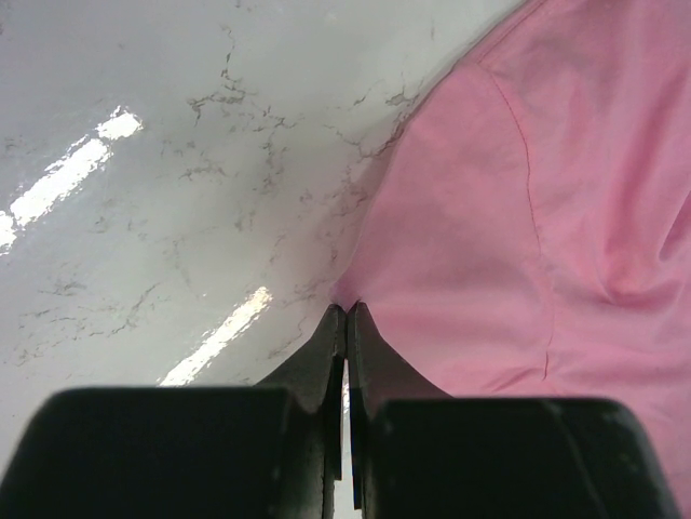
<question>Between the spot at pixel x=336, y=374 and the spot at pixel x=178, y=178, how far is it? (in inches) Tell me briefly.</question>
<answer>It comes to 5.4 inches.</answer>
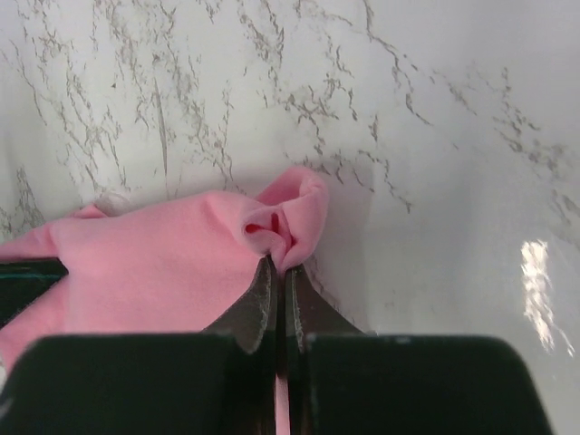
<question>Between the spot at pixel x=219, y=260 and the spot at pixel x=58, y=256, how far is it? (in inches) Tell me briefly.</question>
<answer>It comes to 5.1 inches.</answer>
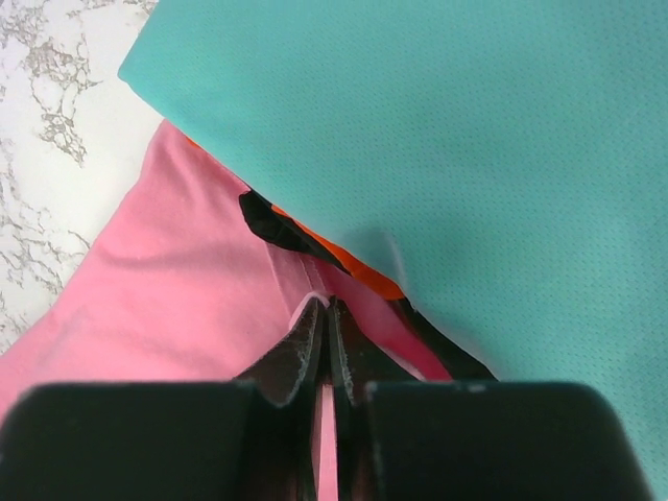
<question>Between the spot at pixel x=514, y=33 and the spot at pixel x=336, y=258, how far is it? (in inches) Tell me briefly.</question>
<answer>It comes to 3.6 inches.</answer>
